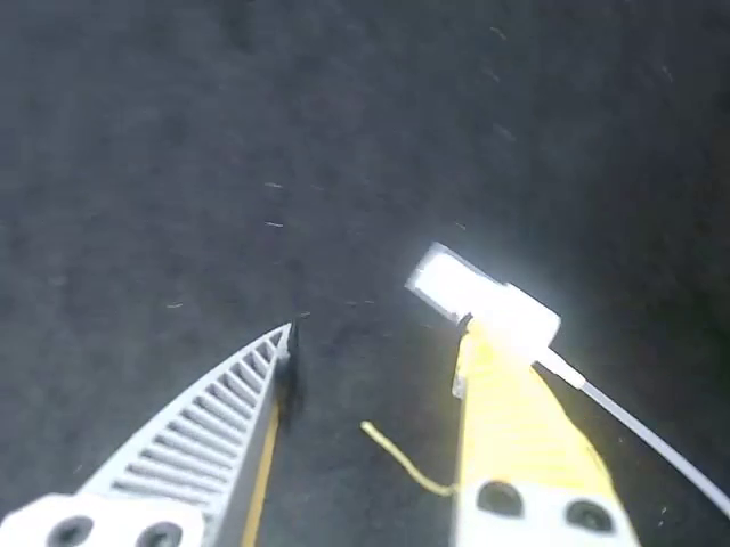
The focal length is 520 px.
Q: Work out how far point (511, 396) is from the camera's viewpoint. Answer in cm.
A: Approximately 10.2 cm.
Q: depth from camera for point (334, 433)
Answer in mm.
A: 185 mm, roughly.
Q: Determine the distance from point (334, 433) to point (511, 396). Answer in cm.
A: It comes to 9.7 cm.
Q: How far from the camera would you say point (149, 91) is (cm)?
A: Point (149, 91) sits about 18.6 cm away.
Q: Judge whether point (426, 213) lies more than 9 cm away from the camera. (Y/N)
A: Y
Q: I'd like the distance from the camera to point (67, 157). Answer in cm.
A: Its depth is about 19.3 cm.
